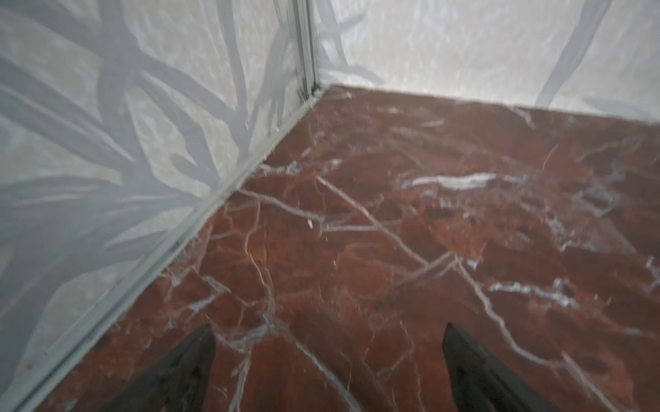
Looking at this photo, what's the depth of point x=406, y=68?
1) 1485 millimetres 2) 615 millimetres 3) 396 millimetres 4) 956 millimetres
3)
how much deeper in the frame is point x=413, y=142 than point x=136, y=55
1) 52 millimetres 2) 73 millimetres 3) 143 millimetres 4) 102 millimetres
2)
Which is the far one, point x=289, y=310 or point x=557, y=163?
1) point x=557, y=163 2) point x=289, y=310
1)
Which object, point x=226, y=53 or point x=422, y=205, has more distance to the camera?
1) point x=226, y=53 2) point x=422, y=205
1)
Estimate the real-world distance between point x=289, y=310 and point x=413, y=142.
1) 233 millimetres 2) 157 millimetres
1)
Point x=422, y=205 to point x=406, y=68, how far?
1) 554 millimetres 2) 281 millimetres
2)
